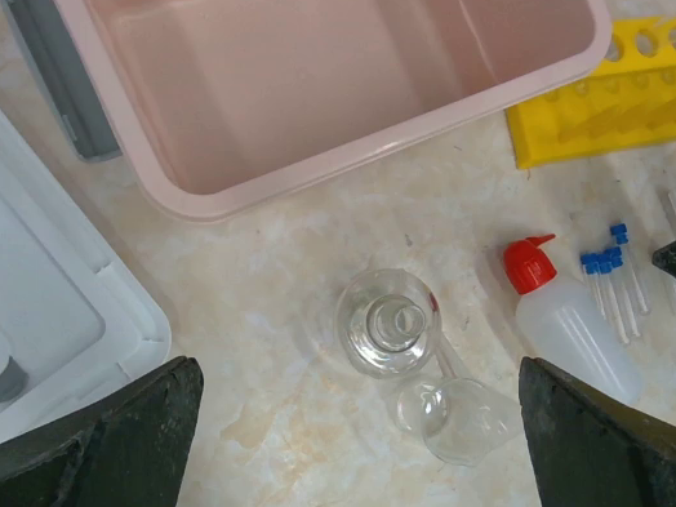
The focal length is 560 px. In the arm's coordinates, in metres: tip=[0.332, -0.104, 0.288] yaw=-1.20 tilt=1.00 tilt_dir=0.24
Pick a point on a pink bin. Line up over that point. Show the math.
Pink bin: at (270, 87)
Going straight down, the gripper lands at: (286, 369)
Gap right in the picture ~ -0.017 m
Gap up in the picture ~ 0.215 m
Picture right, in the arm's axes = (cos(yaw), sin(yaw)) = (cos(-1.20), sin(-1.20)) = (0.362, -0.932)
Picture up, in the arm's axes = (-sin(yaw), cos(yaw)) = (0.932, 0.362)
Move = gap right * picture right + gap up * picture up = -0.017 * (0.362, -0.932) + 0.215 * (0.932, 0.362) = (0.194, 0.094) m
Target = tip + move = (0.332, -0.104) + (0.194, 0.094) = (0.526, -0.010) m
Length of the move = sqrt(0.194**2 + 0.094**2) = 0.216 m
Lined up already (within 0.02 m)? 0.216 >= 0.02, so no
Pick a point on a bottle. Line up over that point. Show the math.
Bottle: at (563, 327)
Going straight down, the gripper lands at: (286, 369)
Gap right in the picture ~ 0.206 m
Gap up in the picture ~ 0.033 m
Picture right, in the arm's axes = (cos(yaw), sin(yaw)) = (cos(-1.20), sin(-1.20)) = (0.362, -0.932)
Picture up, in the arm's axes = (-sin(yaw), cos(yaw)) = (0.932, 0.362)
Move = gap right * picture right + gap up * picture up = 0.206 * (0.362, -0.932) + 0.033 * (0.932, 0.362) = (0.105, -0.180) m
Target = tip + move = (0.332, -0.104) + (0.105, -0.180) = (0.437, -0.284) m
Length of the move = sqrt(0.105**2 + (-0.180)**2) = 0.208 m
Lined up already (within 0.02 m)? 0.208 >= 0.02, so no
